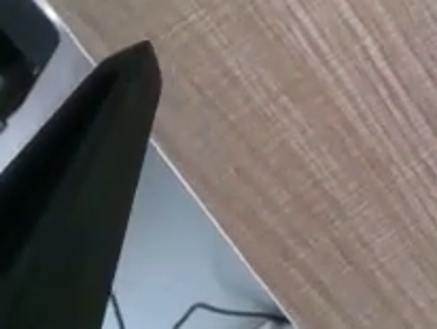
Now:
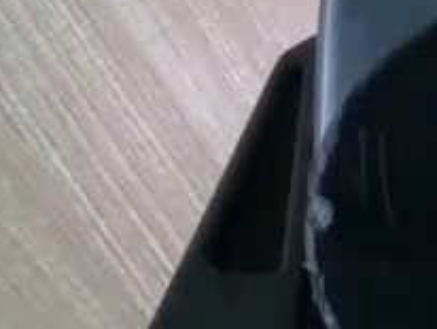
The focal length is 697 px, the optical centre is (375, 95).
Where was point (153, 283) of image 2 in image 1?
[369, 96]
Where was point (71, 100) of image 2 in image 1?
out of view
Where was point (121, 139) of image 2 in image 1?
out of view
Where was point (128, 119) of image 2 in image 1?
out of view
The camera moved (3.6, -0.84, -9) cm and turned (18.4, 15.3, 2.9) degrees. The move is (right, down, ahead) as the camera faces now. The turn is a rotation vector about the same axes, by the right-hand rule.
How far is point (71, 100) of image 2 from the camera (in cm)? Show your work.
Match in image 1: out of view, so can't triangulate
Depth by eye ≈ 29.5 cm
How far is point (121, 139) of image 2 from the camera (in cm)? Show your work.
Match in image 1: out of view, so can't triangulate
Depth by eye ≈ 30.0 cm
